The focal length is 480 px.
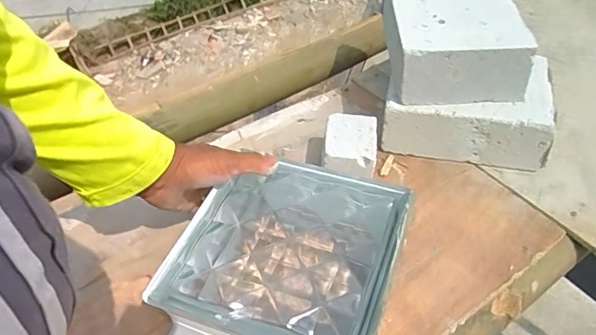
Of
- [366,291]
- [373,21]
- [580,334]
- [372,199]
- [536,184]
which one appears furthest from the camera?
[580,334]

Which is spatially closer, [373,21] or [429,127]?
[429,127]

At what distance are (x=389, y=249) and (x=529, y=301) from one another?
0.20 m

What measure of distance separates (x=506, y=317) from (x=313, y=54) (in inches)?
20.29

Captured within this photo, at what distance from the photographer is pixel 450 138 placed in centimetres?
58.9

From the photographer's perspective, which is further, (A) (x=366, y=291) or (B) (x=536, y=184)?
(B) (x=536, y=184)

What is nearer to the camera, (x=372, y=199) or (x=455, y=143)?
(x=372, y=199)

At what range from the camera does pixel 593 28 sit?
2.611ft

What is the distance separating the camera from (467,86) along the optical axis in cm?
55.6

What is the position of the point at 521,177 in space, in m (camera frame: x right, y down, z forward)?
(0.277, 0.013, 0.594)

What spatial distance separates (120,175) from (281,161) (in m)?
0.16

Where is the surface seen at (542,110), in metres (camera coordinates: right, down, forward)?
(0.281, -0.065, 0.555)

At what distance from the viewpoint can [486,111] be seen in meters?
0.56

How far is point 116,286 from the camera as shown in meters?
0.51

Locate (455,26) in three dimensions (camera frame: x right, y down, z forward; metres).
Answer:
(0.179, -0.160, 0.556)

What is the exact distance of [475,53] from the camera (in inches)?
20.55

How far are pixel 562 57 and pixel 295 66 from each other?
16.49 inches

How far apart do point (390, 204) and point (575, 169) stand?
289mm

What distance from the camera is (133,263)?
0.53 meters

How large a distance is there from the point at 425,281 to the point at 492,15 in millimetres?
317

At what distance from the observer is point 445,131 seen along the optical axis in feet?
1.91

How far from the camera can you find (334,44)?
841mm

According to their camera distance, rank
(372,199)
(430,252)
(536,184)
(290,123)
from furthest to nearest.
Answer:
(290,123), (536,184), (430,252), (372,199)
